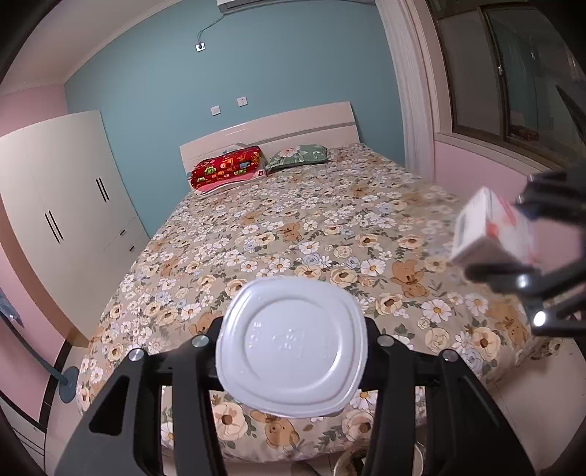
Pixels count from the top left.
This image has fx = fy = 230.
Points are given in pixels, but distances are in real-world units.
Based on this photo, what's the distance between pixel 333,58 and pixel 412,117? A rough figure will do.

Estimated: 3ft.

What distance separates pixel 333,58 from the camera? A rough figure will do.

5ft, roughly.

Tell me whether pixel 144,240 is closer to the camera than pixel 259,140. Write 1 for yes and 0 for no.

0

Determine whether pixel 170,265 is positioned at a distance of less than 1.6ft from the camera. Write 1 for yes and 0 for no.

0

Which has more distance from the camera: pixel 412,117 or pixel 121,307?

pixel 412,117

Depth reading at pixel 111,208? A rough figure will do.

It's roughly 6ft from the lens.

